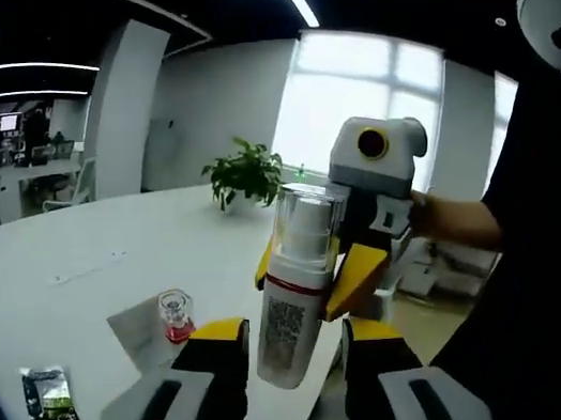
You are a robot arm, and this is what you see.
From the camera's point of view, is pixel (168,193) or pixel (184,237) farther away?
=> Pixel (168,193).
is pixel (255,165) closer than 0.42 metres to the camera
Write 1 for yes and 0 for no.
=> 0
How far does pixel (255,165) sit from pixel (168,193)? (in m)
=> ~0.60 metres.
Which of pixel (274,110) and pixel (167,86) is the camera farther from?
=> Pixel (167,86).
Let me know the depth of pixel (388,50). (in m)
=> ~1.90 metres.
